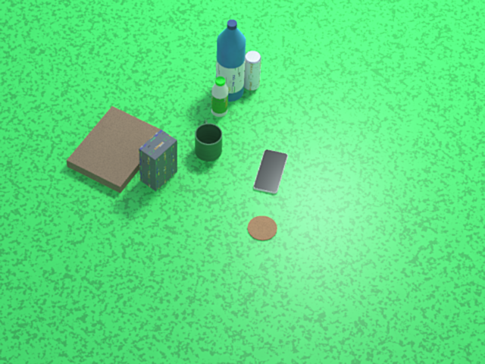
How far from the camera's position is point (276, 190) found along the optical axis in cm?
450.5

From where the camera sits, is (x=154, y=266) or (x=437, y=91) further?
(x=437, y=91)

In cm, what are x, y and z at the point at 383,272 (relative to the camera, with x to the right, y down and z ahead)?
(40.4, 26.0, 435.1)

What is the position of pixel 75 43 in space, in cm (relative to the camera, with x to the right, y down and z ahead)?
(-53.5, -44.3, 484.3)

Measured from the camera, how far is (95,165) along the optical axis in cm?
450.9

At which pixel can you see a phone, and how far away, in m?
[270,171], 4.547 m

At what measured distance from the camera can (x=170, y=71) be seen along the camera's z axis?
188.37 inches

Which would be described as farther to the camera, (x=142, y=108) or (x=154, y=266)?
(x=142, y=108)

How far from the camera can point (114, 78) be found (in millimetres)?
4760

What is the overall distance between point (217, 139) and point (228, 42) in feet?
0.987

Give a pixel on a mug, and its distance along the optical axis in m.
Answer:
(208, 142), 4.613 m

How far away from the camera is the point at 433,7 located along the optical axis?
16.369ft

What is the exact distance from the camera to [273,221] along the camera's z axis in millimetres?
4443

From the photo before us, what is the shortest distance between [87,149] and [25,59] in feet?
1.451

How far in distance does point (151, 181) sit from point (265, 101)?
488 millimetres

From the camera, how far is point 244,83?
473.4 cm

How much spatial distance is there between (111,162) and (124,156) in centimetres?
4.6

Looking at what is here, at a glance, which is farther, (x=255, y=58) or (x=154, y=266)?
(x=255, y=58)

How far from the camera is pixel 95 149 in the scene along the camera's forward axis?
179.01 inches
